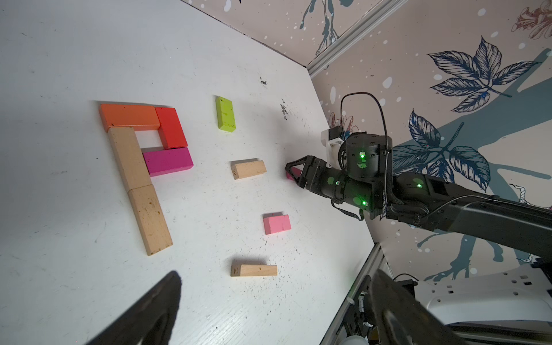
- Depth of the red block at pixel x=171, y=134 from the viewer?
a. 7.4 cm
b. 28.2 cm
c. 54.8 cm
d. 14.5 cm
- b.
- Could you estimate how far the tan block at pixel x=152, y=224 is from the camera?
a. 3.4 cm
b. 6.4 cm
c. 22.9 cm
d. 12.1 cm
- c.
- Find the true width of the orange block at pixel x=119, y=115.
- 2.8 cm
- Width of the pink block at pixel x=169, y=161 greater than 1.8 cm?
a. No
b. Yes
- b.
- I need the length of the tan block at pixel x=152, y=224.
a. 13.6 cm
b. 7.4 cm
- b.
- What's the physical length of the red block at pixel x=171, y=134?
a. 1.5 cm
b. 3.0 cm
c. 6.0 cm
- c.
